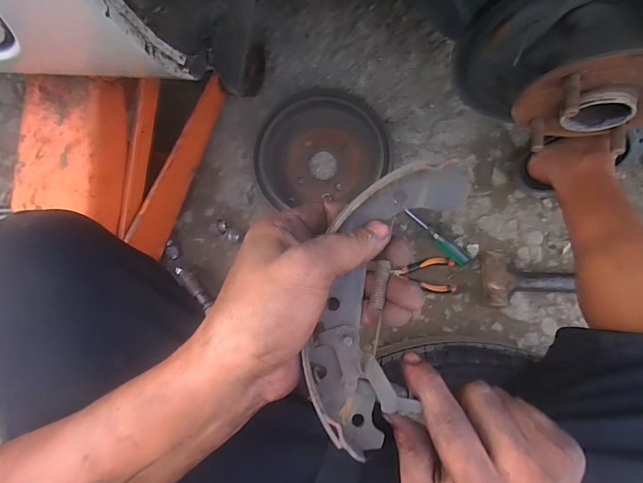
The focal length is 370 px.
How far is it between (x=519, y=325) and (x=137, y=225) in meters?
0.636

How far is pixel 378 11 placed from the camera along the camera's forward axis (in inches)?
27.65

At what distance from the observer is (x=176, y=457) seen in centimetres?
18.7

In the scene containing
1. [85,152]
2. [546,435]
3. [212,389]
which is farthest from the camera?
[85,152]

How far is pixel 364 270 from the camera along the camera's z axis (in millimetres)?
216

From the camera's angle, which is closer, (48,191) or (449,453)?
(449,453)

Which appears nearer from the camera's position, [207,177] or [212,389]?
[212,389]

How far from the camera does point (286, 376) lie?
0.632ft

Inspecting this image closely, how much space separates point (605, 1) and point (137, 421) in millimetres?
417

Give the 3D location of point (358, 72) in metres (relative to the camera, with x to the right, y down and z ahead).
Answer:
(0.068, -0.315, 0.696)

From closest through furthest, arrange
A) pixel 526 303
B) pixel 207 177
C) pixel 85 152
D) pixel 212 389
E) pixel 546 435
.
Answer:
pixel 212 389 → pixel 546 435 → pixel 85 152 → pixel 526 303 → pixel 207 177

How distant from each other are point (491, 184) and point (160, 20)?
1.853 ft

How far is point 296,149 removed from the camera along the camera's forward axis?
659 millimetres

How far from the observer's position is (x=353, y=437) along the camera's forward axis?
8.29 inches

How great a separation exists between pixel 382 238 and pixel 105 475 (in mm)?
180

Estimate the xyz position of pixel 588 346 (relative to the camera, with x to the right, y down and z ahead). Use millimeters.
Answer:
(264, 103, 368)

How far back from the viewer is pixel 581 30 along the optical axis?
1.024 feet

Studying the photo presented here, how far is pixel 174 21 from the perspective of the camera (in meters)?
0.369

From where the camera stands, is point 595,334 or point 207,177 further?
point 207,177

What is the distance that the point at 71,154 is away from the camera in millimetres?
473

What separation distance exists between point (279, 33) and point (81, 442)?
2.366 feet

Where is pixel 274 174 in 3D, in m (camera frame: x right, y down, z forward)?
(-0.081, -0.116, 0.652)

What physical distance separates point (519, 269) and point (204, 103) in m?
0.606
